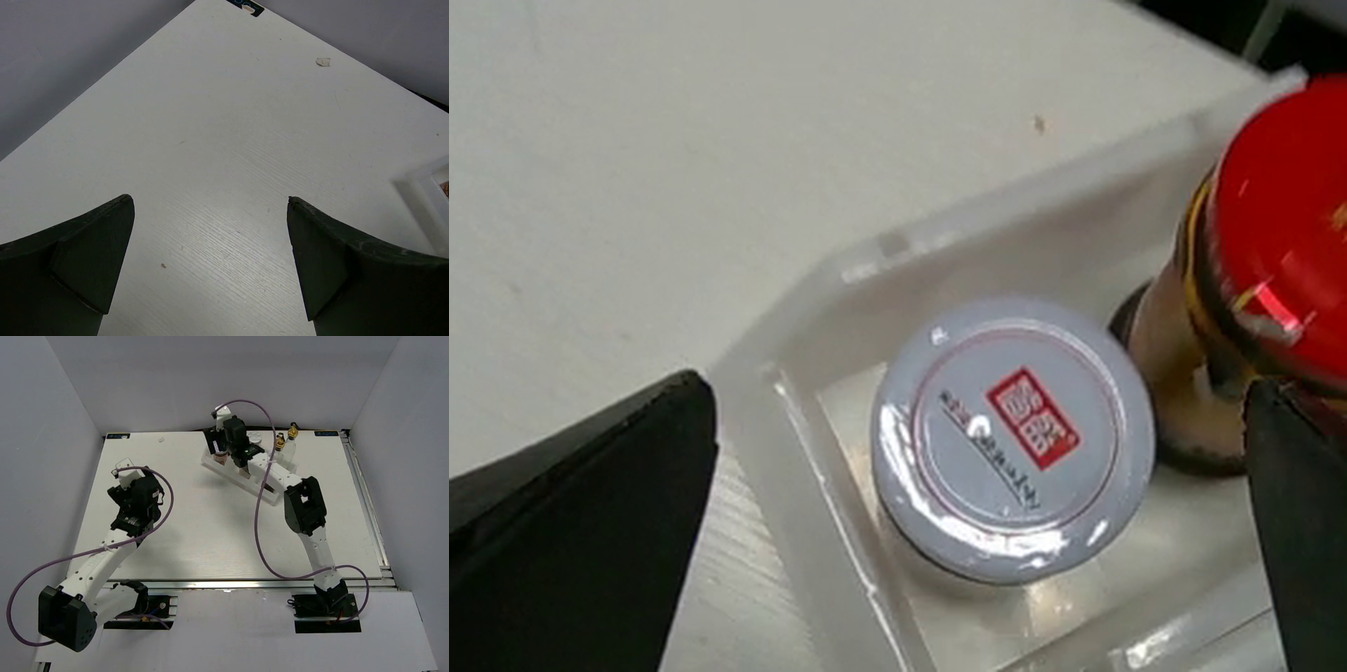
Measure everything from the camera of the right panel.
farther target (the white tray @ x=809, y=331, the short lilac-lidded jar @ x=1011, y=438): The white tray.
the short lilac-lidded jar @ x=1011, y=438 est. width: 60 mm.
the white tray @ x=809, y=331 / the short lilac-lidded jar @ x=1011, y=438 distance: 67 mm.
